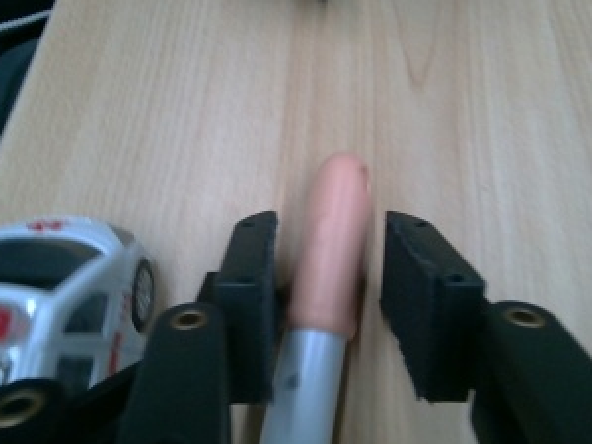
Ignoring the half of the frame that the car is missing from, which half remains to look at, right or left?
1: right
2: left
2: left
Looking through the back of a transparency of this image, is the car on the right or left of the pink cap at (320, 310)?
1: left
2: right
2: right
